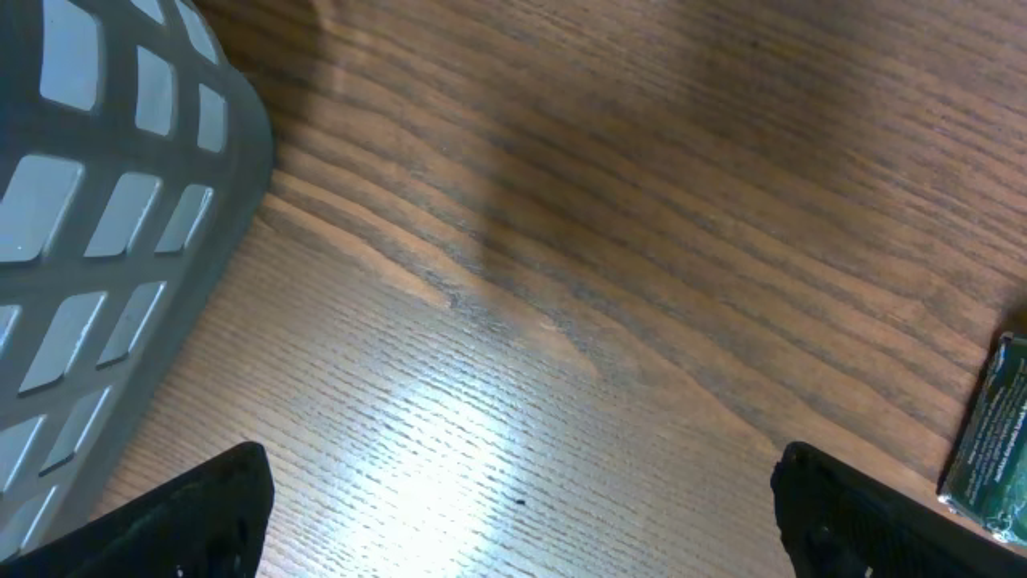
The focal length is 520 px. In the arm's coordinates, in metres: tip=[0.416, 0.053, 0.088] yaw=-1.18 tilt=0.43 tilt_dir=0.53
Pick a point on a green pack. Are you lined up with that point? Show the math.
Green pack: pixel (982, 495)
Where the gripper would land: (532, 373)
Offset right in the image ≈ 0.150 m
Offset up in the image ≈ -0.034 m
Image right, in the arm's axes = (cos(yaw), sin(yaw)) = (cos(-1.18), sin(-1.18)) = (0.381, -0.925)
Image up, in the arm's axes = (-sin(yaw), cos(yaw)) = (0.925, 0.381)
Move = offset right × image right + offset up × image up = 0.150 × (0.381, -0.925) + (-0.034) × (0.925, 0.381) = (0.026, -0.152) m
New position = tip + move = (0.416, 0.053) + (0.026, -0.152) = (0.442, -0.099) m
Distance to move = √(0.026² + (-0.152)²) = 0.154 m
Lined up (within 0.02 m)? 0.154 ≥ 0.02, so no
